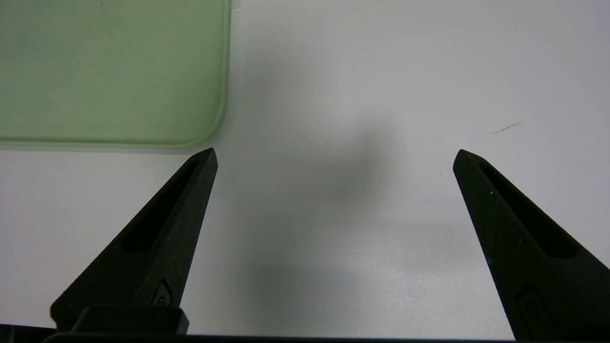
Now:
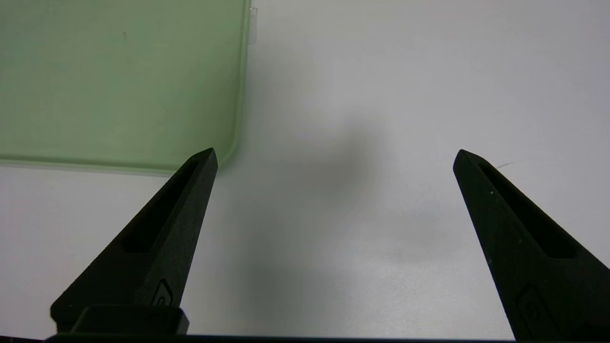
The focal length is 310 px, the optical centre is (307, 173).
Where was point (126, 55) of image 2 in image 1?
[104, 26]
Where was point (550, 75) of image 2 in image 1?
[561, 26]
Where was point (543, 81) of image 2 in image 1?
[553, 33]
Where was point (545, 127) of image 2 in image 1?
[555, 83]
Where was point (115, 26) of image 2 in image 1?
out of view
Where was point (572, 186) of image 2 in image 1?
[587, 147]
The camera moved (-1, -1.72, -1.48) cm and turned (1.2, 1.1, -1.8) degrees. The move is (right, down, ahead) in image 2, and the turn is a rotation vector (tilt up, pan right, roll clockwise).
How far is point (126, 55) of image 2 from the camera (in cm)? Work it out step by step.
Same point in image 1: (104, 26)
Lens distortion: small
With the camera's turn undone = (104, 26) rotated by (-1.2, -1.1, 1.8) degrees = (102, 26)
Disparity in y = 26 - 55 = -29 px
Pixels from centre = 26 - 173 = -147 px
Depth = (focal length * move down - pixels from centre * move ahead) / disparity = (310 * (-1.72) - (-147) * (-1.48)) / (-29) = (-533.2 - 217.56) / (-29) = -750.76 / (-29) = 25.9 cm
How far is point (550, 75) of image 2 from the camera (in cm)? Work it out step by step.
Same point in image 1: (561, 26)
Lens distortion: small
With the camera's turn undone = (561, 26) rotated by (-1.2, -1.1, 1.8) degrees = (553, 44)
Disparity in y = 44 - 75 = -31 px
Pixels from centre = 44 - 173 = -129 px
Depth = (focal length * move down - pixels from centre * move ahead) / disparity = (310 * (-1.72) - (-129) * (-1.48)) / (-31) = (-533.2 - 190.92) / (-31) = -724.12 / (-31) = 23.4 cm
